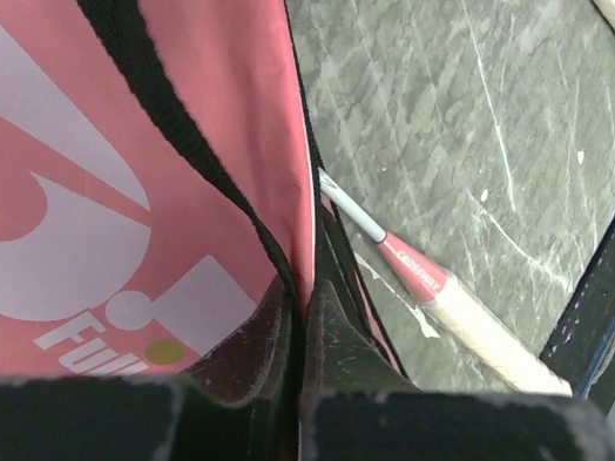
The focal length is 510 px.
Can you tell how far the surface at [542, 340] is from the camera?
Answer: About 360 millimetres from the camera.
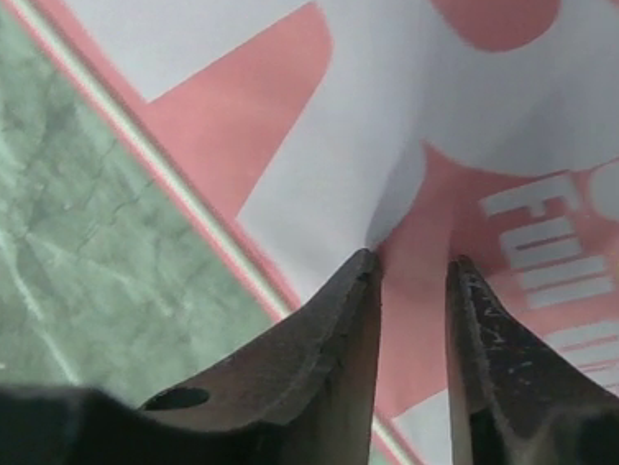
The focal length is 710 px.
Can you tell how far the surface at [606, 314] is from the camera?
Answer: About 143 millimetres from the camera.
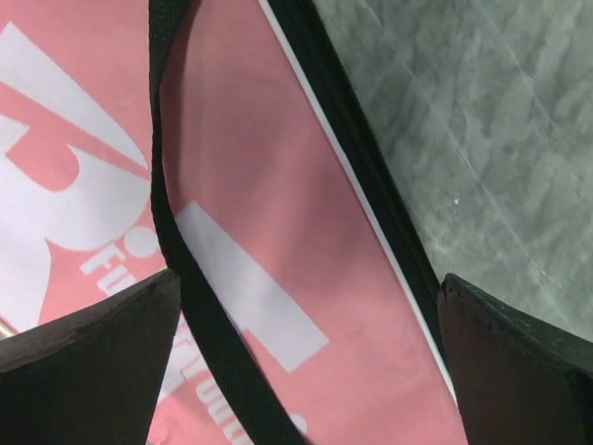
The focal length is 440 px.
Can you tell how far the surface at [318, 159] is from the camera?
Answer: About 170 millimetres from the camera.
